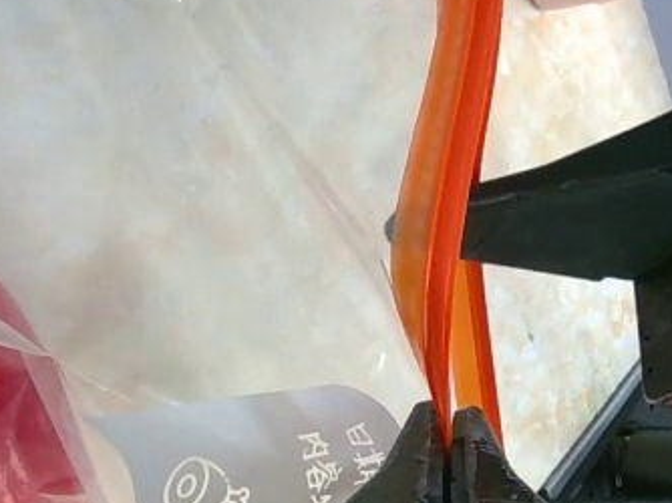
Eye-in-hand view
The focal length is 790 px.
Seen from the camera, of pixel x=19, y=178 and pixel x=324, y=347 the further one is pixel x=324, y=347.
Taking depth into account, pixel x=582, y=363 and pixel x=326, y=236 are 0.231 m apart.
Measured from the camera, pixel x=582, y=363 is 0.525 m away.
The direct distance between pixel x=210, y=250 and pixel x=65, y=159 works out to 0.068 m.
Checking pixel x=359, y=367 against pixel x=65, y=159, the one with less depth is pixel x=65, y=159.
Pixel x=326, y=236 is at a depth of 0.398 m.
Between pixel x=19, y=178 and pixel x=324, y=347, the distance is 0.154 m.
